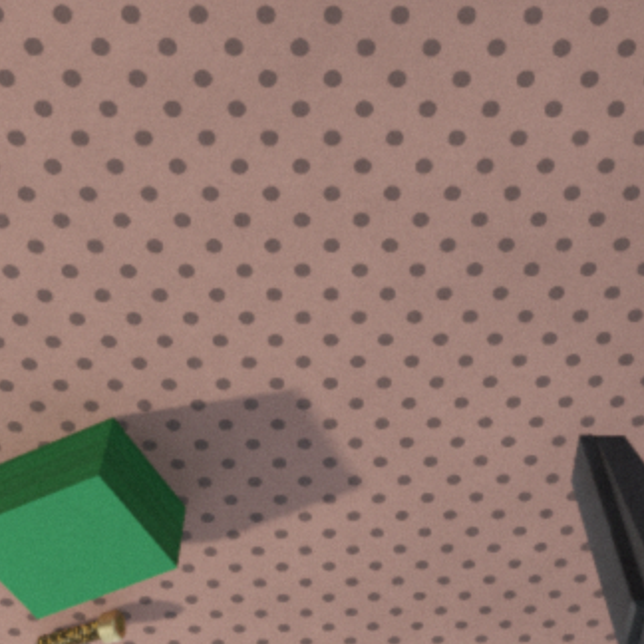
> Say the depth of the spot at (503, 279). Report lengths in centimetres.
Its depth is about 24.6 cm.
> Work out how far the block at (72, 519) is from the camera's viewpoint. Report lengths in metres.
Maybe 0.261 m.
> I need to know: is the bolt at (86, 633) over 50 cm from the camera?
No.
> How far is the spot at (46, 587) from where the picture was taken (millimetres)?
It's about 275 mm away.
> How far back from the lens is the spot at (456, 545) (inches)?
Maybe 11.8 in.
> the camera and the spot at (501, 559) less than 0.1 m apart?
No.
